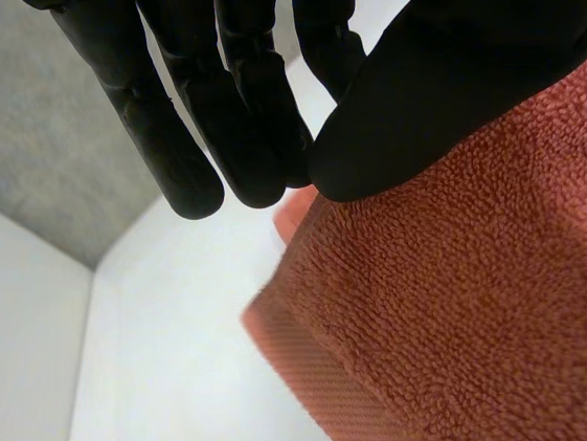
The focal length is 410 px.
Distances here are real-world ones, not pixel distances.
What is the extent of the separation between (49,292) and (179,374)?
0.971 ft

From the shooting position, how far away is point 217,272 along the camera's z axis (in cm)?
38.5

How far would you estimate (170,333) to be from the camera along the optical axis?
0.369 meters

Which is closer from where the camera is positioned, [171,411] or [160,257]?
[171,411]

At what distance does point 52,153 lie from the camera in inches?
23.22

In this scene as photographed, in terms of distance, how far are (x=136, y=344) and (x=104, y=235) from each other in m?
0.312

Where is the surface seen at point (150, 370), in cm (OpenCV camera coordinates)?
(-12.2, 12.7, 35.3)

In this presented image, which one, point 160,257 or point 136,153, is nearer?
point 160,257

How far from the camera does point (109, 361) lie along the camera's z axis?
41.0 centimetres

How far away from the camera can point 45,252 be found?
1.932 feet

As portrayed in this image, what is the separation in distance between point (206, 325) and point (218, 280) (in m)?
0.047

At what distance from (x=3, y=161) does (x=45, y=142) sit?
0.195 ft

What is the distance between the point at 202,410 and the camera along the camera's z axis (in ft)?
0.917

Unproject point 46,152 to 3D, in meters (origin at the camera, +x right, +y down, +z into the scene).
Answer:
(-0.350, -0.097, 0.586)

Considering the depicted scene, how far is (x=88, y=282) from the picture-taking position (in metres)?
0.610

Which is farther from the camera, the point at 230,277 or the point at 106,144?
the point at 106,144

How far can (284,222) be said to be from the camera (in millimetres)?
356

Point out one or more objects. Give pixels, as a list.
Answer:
- towel [471, 314]
